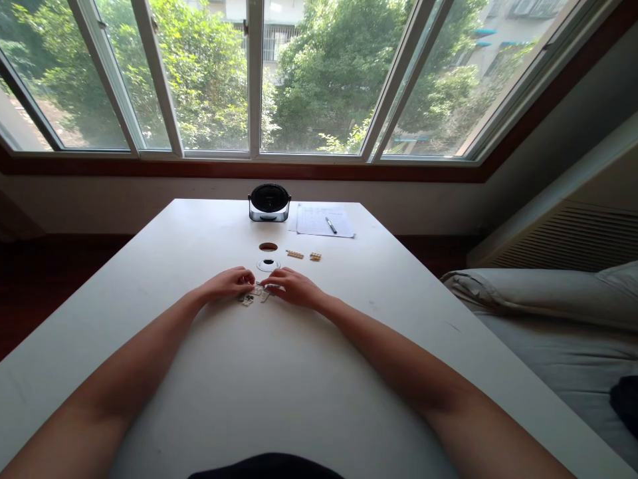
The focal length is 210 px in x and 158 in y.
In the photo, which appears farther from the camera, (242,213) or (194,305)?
(242,213)

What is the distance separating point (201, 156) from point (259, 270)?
117.9 cm

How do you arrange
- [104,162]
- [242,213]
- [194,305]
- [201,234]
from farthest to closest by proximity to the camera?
[104,162] → [242,213] → [201,234] → [194,305]

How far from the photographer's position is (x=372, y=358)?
1.209 feet

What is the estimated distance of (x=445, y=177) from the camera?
1.876 metres

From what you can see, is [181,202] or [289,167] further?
[289,167]

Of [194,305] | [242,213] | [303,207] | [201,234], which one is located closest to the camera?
[194,305]

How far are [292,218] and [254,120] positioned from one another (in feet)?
2.651

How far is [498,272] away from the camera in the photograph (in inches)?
43.06

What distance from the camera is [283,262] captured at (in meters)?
0.601

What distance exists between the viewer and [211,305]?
424 mm

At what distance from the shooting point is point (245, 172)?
158.0cm

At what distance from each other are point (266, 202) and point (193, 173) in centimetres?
109.9

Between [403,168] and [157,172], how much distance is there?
178.8 cm

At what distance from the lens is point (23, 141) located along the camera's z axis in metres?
0.906

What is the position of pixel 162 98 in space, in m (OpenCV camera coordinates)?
(-0.772, -0.944, 0.866)

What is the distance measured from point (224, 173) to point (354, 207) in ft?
3.768

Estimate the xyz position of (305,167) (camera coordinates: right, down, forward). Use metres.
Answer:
(-0.112, -0.733, 1.608)

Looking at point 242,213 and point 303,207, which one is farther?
point 303,207

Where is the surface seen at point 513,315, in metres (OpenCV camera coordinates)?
(0.803, 0.433, 1.152)

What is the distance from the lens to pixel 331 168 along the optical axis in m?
1.624

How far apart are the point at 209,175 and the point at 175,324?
1.657m

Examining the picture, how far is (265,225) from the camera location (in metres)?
0.782
